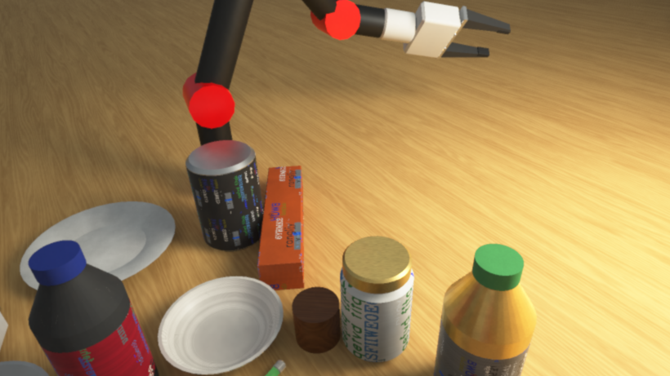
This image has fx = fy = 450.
[request] depth from camera for the can @ (226, 194)
[reply] I'd say 0.472 meters.
[request] How far away from the viewer does the box @ (283, 230) sit?
[reply] Approximately 0.488 meters.
[request] Would you say the bottle @ (485, 323) is behind the point at (257, 329), depth-wise, from the camera's view? Write 1 for yes and 0 for no.
[reply] 0
[request] Is the camera more than 2 meters away from the point at (651, 81)? Write 1 for yes and 0 for no.
[reply] 0
[request] Next: depth of the point at (144, 285) minus depth of the point at (76, 301).
[reply] Around 0.179 meters, I think.
[request] Let me know the depth of the point at (260, 346).
[reply] 0.396 meters, roughly.
[request] Looking at this photo, what's the depth of the point at (651, 173)?
[reply] The camera is 0.625 meters from the point at (651, 173).
[request] What's the camera depth reading for the point at (123, 166)?
[reply] It's roughly 0.696 meters from the lens.
